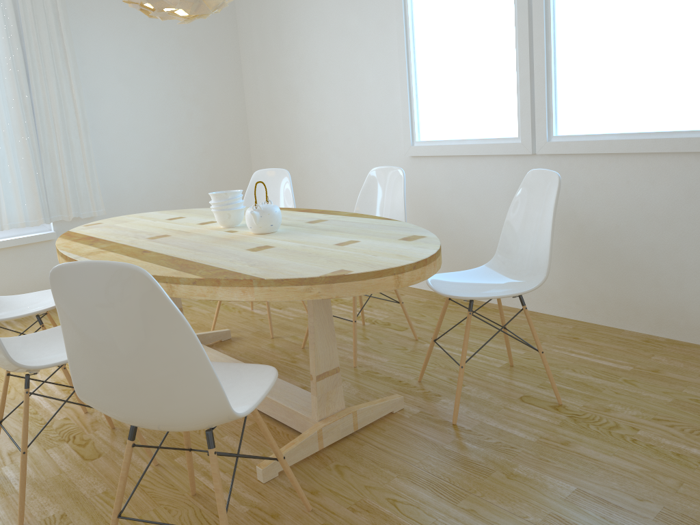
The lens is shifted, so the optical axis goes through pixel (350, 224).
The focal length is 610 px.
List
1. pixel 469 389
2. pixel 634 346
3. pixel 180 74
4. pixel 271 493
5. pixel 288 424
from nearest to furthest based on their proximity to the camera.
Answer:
pixel 271 493 < pixel 288 424 < pixel 469 389 < pixel 634 346 < pixel 180 74

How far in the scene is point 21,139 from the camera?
4.02 m

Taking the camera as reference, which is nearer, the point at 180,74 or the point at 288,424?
the point at 288,424

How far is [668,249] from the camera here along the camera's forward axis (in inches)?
112

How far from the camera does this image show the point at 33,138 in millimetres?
4055

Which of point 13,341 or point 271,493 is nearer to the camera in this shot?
point 271,493

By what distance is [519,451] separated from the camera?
2.06 meters

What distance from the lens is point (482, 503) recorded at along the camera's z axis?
1.80 meters

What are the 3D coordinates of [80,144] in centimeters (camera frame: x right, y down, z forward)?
(-192, -57, 431)

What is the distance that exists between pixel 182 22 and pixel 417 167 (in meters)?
1.90

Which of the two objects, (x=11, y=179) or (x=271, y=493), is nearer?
(x=271, y=493)

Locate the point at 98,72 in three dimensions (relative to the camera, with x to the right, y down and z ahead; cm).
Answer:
(-184, -111, 442)

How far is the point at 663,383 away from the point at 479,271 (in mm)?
858

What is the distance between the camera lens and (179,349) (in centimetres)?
131

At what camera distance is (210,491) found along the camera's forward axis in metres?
1.96

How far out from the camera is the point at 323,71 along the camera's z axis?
4.44 metres

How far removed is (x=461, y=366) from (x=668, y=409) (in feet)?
2.55

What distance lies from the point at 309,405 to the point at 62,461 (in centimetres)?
92

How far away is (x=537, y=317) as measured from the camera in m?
3.35

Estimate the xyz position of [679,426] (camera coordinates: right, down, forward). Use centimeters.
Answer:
(116, 71, 213)

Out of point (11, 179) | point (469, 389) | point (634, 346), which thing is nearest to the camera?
point (469, 389)

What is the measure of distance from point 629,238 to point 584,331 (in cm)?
52

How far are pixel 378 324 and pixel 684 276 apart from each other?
1.56 m
